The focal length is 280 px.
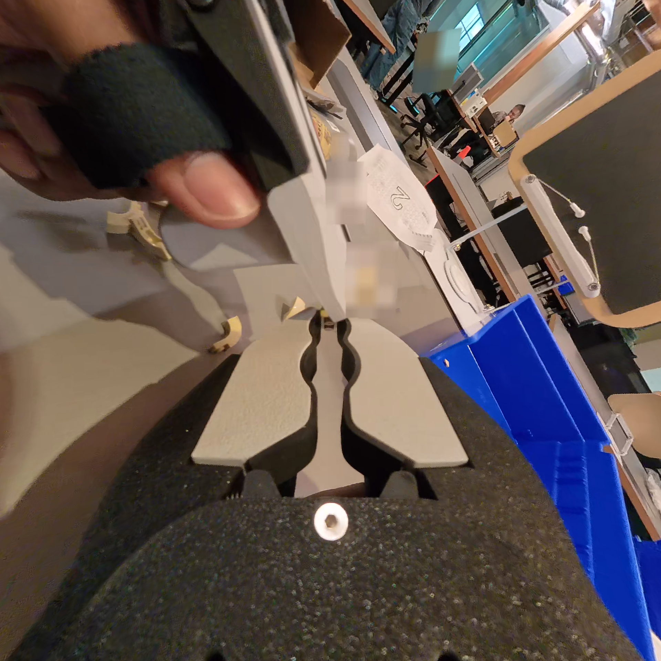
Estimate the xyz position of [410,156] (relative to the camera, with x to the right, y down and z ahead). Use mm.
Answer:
(1161, -2518, 4004)

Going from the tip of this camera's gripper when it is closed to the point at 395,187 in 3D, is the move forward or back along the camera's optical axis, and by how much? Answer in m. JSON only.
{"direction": "forward", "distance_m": 0.300}

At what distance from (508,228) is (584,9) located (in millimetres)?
4913

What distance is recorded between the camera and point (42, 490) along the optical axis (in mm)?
103

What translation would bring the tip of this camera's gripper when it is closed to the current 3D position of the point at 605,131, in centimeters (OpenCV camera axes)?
(39.7, -27.8, 25.7)

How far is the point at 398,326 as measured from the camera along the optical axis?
0.32 metres

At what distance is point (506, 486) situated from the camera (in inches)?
2.33

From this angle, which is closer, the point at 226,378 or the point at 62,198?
the point at 226,378

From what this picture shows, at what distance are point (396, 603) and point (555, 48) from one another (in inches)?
321.56

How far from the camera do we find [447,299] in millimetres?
441

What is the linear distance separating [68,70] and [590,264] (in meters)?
0.57

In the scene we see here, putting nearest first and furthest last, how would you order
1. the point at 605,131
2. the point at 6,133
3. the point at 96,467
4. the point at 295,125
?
the point at 295,125
the point at 6,133
the point at 96,467
the point at 605,131

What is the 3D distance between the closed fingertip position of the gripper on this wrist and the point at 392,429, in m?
0.08

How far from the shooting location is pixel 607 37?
4.28m

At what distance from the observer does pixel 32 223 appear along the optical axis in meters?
0.13

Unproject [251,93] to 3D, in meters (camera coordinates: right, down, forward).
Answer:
(-0.018, -0.054, 0.063)

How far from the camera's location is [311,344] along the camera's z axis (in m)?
0.10

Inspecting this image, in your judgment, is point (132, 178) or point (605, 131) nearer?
point (132, 178)

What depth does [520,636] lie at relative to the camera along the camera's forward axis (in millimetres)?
38

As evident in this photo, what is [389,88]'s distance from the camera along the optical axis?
3.97m

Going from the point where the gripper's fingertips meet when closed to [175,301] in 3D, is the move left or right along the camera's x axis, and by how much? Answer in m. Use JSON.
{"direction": "left", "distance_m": 0.091}

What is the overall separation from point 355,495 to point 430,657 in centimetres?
16.0

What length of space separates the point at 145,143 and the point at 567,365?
1.524 ft

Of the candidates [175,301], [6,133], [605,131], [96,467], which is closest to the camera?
[6,133]

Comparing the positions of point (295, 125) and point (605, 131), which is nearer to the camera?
point (295, 125)

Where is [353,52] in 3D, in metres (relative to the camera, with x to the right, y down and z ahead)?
(0.188, -2.286, 2.277)

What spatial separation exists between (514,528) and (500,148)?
21.870 feet
